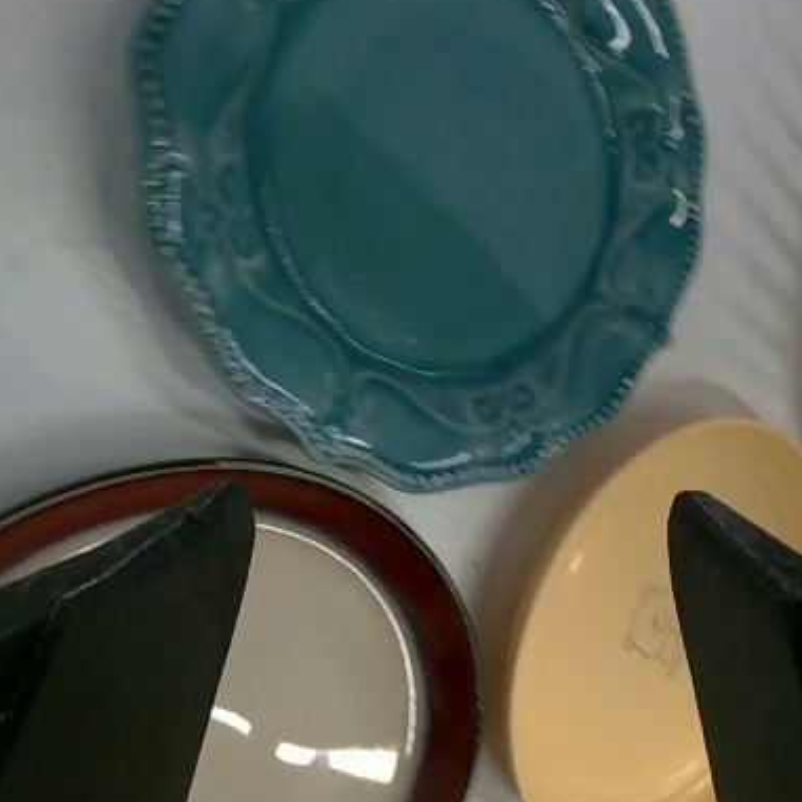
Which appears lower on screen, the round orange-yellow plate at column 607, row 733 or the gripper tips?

The round orange-yellow plate at column 607, row 733

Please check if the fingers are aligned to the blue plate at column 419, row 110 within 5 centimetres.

Yes

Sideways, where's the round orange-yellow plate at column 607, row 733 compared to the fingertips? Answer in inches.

Right: 2.3 inches

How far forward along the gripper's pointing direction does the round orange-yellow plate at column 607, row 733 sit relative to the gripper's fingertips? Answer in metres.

About 0.038 metres

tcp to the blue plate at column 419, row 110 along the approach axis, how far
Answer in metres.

About 0.161 metres

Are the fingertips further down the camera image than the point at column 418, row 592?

No

